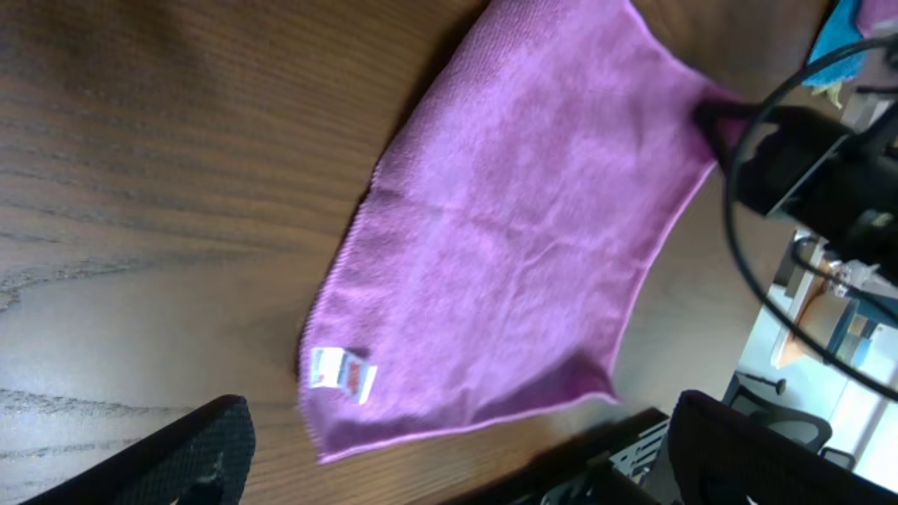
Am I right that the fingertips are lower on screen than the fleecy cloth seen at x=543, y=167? yes
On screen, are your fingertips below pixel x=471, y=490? no
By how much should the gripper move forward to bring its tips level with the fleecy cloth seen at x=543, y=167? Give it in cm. 21.3
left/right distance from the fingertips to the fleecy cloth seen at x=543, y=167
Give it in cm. right by 5.8
